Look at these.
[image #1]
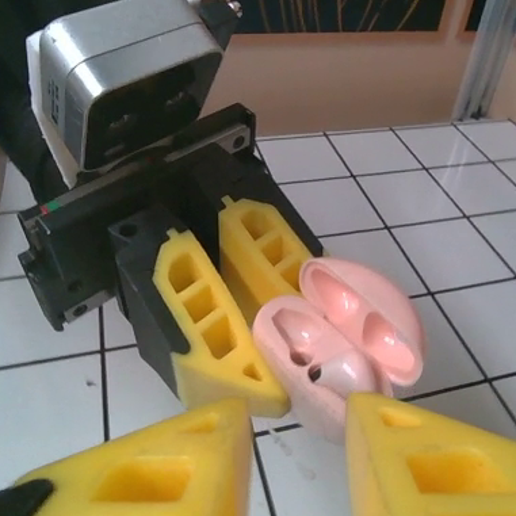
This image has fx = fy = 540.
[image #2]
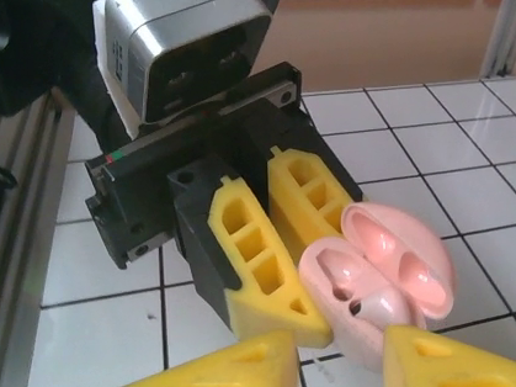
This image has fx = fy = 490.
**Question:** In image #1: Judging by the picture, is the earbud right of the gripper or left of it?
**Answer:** right

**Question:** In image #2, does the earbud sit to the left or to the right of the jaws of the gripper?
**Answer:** right

